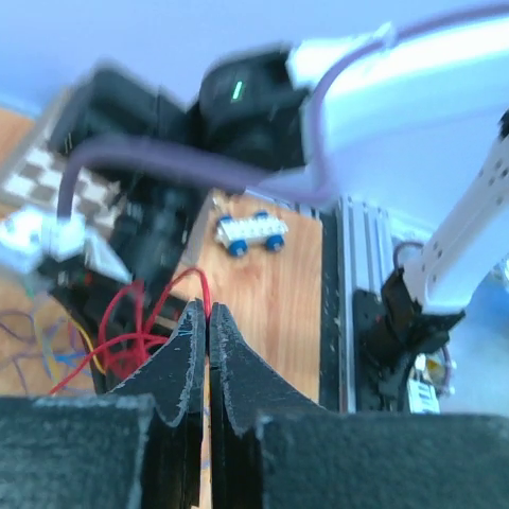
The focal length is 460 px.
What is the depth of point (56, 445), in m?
0.032
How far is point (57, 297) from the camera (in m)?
0.303
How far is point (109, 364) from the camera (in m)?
0.338
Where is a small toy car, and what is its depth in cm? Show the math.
Pixel: (261, 228)
Edge pixels: (215, 238), (288, 228)
Size in the image = √((288 − 215)² + (238 − 228)²) = 74 px
Actual size ≈ 11.2 cm
Distance = focal length × actual size ÷ size in the image = 460 × 11.2 ÷ 74 = 69.6 cm
